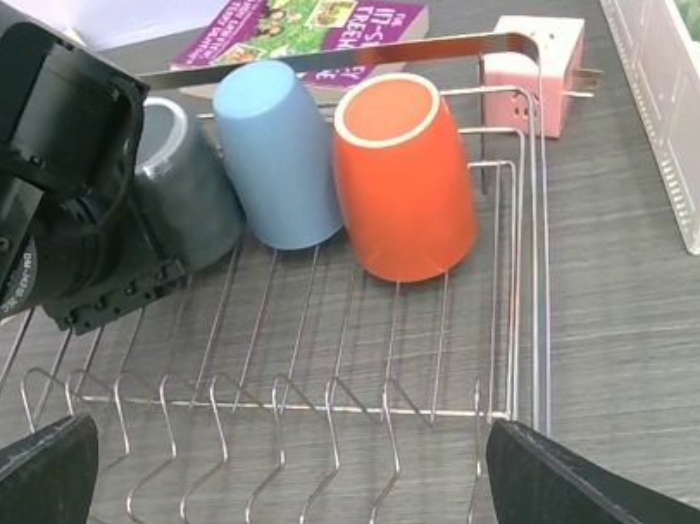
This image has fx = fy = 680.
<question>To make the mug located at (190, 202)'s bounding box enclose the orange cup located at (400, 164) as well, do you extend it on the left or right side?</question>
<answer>right</answer>
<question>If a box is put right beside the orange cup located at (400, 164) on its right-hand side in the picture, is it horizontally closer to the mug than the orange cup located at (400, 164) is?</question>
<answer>no</answer>
